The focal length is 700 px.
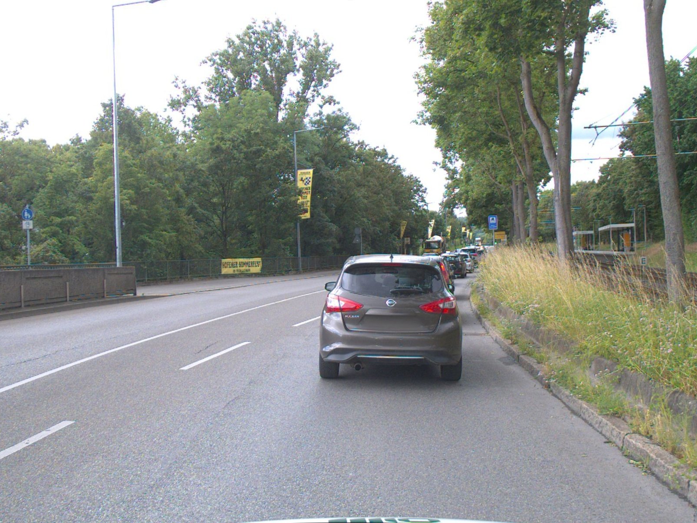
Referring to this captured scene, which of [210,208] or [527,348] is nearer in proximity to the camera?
[527,348]

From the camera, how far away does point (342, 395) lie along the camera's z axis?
307 inches

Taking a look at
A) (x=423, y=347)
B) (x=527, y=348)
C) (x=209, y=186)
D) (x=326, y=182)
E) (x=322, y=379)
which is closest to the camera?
(x=423, y=347)

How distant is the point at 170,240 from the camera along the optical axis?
41.2 meters

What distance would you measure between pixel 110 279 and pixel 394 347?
52.8 ft

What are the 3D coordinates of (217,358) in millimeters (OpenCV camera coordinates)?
(-1975, 1385, 10610)

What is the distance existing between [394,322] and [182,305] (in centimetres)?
1410

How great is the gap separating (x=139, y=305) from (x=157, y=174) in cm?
2035

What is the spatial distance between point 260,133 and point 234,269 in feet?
34.1

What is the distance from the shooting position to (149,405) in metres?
7.11

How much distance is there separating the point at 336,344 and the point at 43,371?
3863 mm

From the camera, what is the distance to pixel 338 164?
72.7 meters

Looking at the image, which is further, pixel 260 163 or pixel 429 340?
pixel 260 163

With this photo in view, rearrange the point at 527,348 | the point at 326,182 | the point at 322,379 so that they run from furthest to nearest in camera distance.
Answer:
1. the point at 326,182
2. the point at 527,348
3. the point at 322,379

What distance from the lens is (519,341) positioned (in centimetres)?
1118

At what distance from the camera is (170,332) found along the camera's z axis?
45.3 feet

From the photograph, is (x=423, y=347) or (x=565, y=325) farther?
(x=565, y=325)

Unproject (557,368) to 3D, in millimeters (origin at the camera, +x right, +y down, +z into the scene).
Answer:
(2415, 1178, 8145)

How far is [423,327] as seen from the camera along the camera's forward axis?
815cm

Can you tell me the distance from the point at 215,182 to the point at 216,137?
8344mm

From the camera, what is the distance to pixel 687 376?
600 cm

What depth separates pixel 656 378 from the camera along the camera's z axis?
6.52 metres

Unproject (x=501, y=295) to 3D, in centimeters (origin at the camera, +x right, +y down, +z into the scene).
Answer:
(365, 76, 1679)
